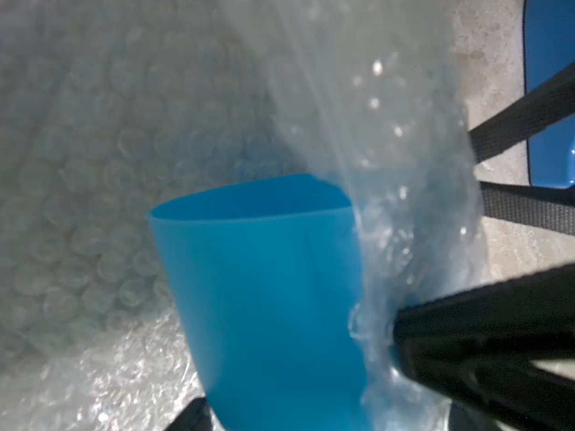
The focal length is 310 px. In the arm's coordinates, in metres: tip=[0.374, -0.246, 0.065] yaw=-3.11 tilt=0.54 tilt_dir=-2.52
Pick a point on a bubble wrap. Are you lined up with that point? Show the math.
Bubble wrap: at (80, 102)
Going straight down, the gripper lands at: (276, 325)
Offset right in the picture ≈ -0.061 m
Offset up in the picture ≈ 0.087 m
Picture right, in the arm's axes = (cos(yaw), sin(yaw)) = (cos(-3.11), sin(-3.11)) = (-1.000, -0.032)
Picture up, in the arm's axes = (-sin(yaw), cos(yaw)) = (0.032, -1.000)
Move = offset right × picture right + offset up × picture up = -0.061 × (-1.000, -0.032) + 0.087 × (0.032, -1.000) = (0.064, -0.085) m
New position = tip + move = (0.374, -0.246) + (0.064, -0.085) = (0.438, -0.331) m
Distance to move = √(0.064² + (-0.085)²) = 0.106 m
Lined up (within 0.02 m)? 0.106 ≥ 0.02, so no
